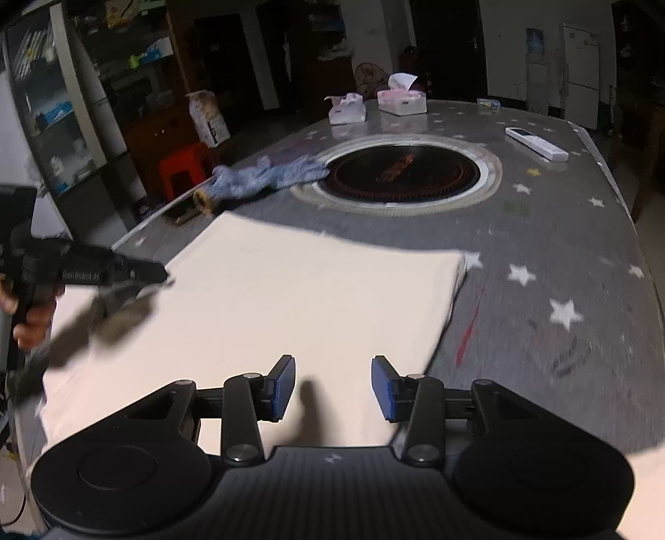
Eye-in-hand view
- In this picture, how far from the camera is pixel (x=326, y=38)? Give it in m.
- about 2.95m
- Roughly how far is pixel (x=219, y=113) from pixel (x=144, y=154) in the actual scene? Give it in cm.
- about 63cm
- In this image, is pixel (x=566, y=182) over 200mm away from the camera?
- yes
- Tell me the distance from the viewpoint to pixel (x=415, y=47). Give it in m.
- about 3.28m
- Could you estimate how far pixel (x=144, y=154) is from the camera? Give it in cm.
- about 170cm
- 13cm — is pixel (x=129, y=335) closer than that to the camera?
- no
